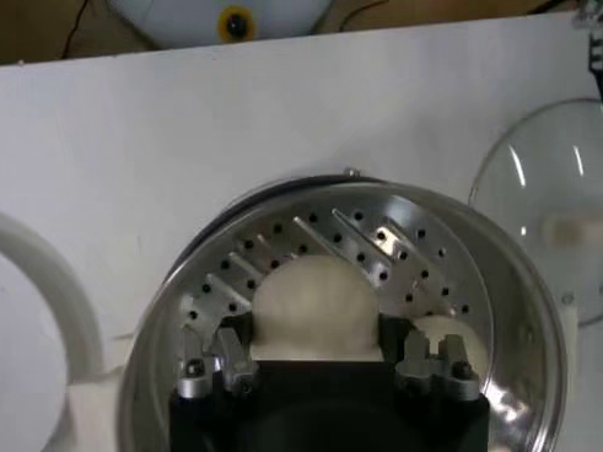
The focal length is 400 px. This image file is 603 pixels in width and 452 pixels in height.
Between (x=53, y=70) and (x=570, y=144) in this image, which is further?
(x=570, y=144)

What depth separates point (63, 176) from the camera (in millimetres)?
402

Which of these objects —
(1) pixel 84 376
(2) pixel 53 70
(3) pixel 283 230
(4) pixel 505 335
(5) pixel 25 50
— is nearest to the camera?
(3) pixel 283 230

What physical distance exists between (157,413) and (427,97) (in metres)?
0.408

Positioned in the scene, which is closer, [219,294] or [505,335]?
[219,294]

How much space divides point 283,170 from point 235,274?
0.173 m

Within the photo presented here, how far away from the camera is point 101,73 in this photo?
394 mm

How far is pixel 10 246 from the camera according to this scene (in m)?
0.405

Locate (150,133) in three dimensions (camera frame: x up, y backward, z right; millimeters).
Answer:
(95, -410, -155)

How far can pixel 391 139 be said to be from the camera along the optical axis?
0.453 meters

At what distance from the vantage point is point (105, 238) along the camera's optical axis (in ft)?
1.371

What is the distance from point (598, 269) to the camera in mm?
514

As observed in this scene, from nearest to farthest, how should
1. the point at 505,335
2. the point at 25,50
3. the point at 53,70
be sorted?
the point at 505,335, the point at 53,70, the point at 25,50

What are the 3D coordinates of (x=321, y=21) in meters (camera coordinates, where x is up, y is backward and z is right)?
(0.476, -0.935, 0.046)

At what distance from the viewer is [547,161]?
48.5 centimetres

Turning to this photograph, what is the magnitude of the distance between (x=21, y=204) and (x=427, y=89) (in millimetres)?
448

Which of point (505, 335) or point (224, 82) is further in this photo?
point (224, 82)

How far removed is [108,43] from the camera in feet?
3.308

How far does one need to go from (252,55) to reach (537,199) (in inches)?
14.73

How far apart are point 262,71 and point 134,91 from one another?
0.131 meters

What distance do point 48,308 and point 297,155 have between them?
11.94 inches

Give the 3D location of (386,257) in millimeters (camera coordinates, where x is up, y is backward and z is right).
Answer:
(-24, -316, 66)

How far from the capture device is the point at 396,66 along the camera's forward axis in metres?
0.443
